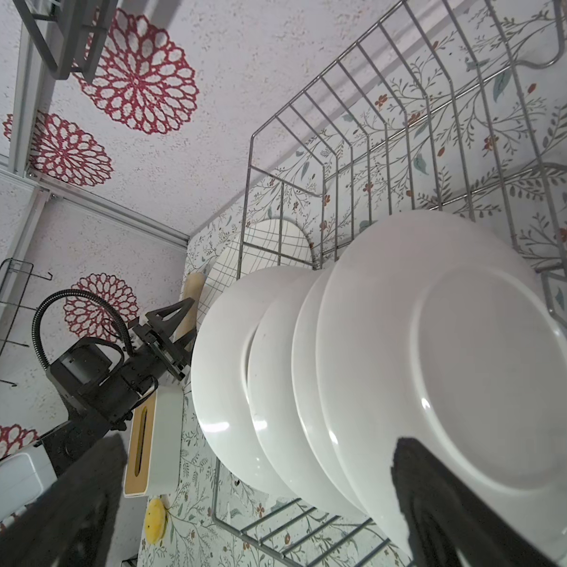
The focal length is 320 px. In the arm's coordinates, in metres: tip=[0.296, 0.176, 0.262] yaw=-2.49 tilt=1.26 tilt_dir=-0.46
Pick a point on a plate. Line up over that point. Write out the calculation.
Plate: at (448, 361)
Where the gripper would land: (541, 471)
Error right in the image ≈ 0.016 m, ignoring height (the point only appears left of the landing spot because of the viewpoint)
Error up in the image ≈ 0.044 m
Image right, in the arm's axes = (cos(yaw), sin(yaw)) = (cos(-2.49), sin(-2.49)) = (-0.795, -0.606)
Image up, in the arm's axes = (-sin(yaw), cos(yaw)) = (0.606, -0.795)
Move = error right * image right + error up * image up = 0.016 * (-0.795, -0.606) + 0.044 * (0.606, -0.795) = (0.014, -0.045) m
Goal = tip + move = (0.296, 0.176) + (0.014, -0.045) = (0.310, 0.131) m
Length of the move = sqrt(0.014^2 + (-0.045)^2) = 0.047 m
Lined up before moving (within 0.02 m)? 0.047 >= 0.02, so no
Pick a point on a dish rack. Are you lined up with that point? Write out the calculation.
Dish rack: at (363, 185)
Where the gripper would land: (541, 471)
Error right in the image ≈ -0.072 m
Error up in the image ≈ 0.316 m
Image right, in the arm's axes = (cos(yaw), sin(yaw)) = (cos(-2.49), sin(-2.49)) = (-0.795, -0.606)
Image up, in the arm's axes = (-sin(yaw), cos(yaw)) = (0.606, -0.795)
Move = error right * image right + error up * image up = -0.072 * (-0.795, -0.606) + 0.316 * (0.606, -0.795) = (0.249, -0.208) m
Goal = tip + move = (0.296, 0.176) + (0.249, -0.208) = (0.545, -0.032) m
Length of the move = sqrt(0.249^2 + (-0.208)^2) = 0.324 m
Lined up (within 0.02 m)? 0.324 >= 0.02, so no
